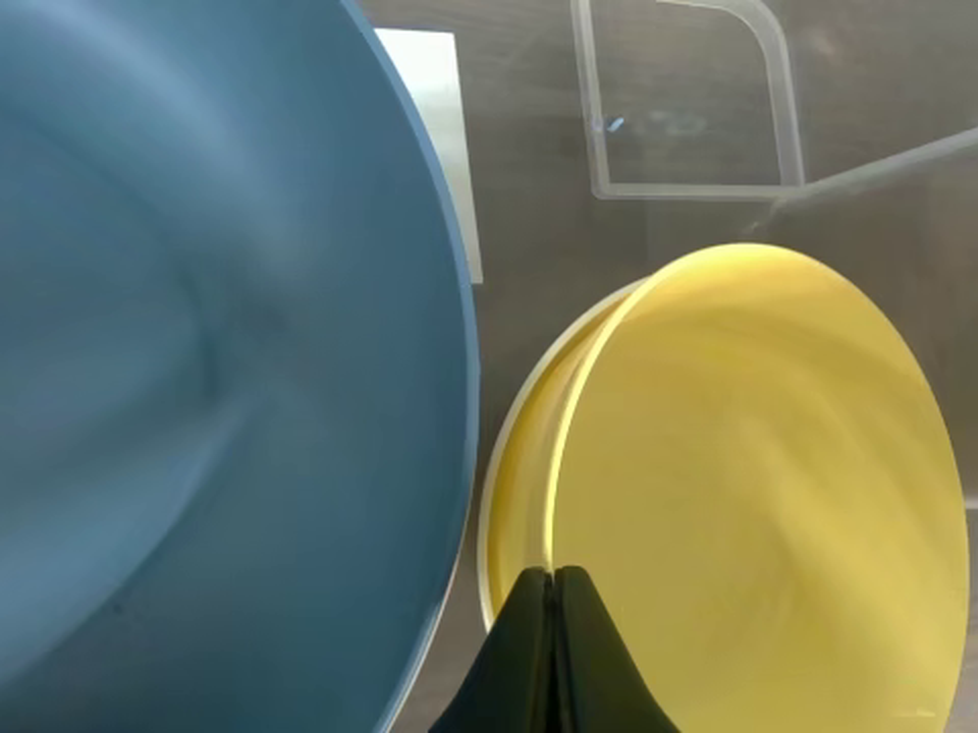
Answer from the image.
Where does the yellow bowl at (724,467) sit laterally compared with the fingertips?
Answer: 0.040 m right
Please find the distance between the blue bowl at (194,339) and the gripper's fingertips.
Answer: 0.095 m
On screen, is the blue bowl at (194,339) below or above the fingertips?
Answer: above
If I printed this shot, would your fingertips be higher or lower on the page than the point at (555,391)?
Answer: lower
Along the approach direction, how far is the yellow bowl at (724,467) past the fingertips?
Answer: 0.062 m
